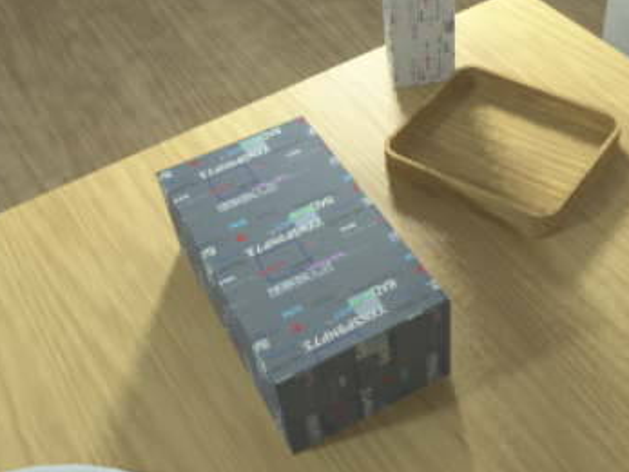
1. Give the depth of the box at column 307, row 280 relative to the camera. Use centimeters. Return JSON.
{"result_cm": 44.8}
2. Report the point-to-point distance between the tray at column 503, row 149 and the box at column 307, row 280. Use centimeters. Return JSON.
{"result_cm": 21.1}
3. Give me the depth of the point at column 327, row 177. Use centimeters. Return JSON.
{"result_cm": 49.8}
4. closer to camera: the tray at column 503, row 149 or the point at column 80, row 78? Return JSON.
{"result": "tray at column 503, row 149"}
